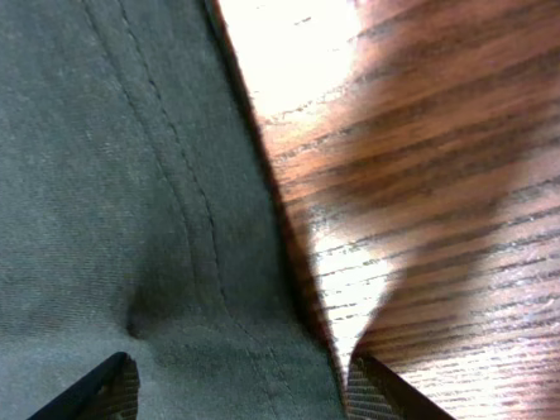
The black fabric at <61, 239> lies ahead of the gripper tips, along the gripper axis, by 1 centimeter.
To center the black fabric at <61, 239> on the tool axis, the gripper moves 4 centimeters left and 3 centimeters up.
